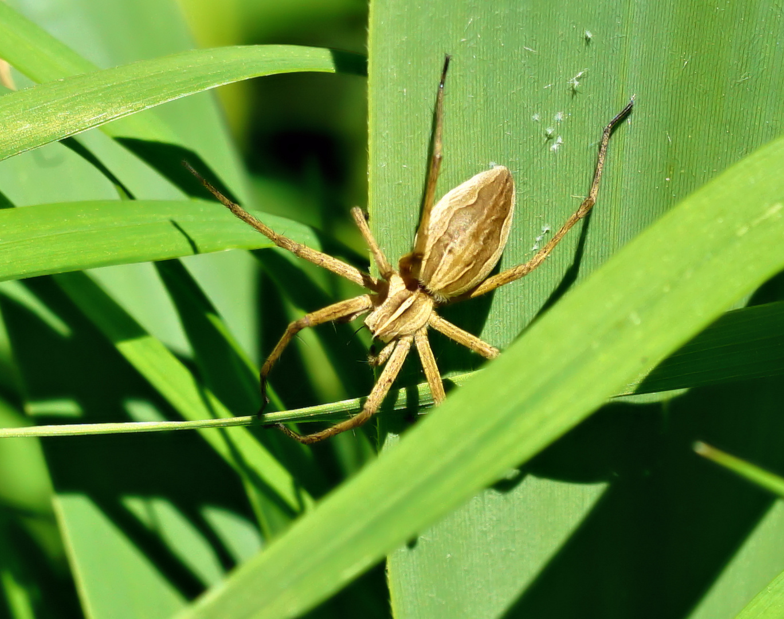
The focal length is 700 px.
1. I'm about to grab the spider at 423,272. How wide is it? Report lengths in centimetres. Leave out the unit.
2.2
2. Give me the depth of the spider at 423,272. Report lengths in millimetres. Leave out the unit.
45
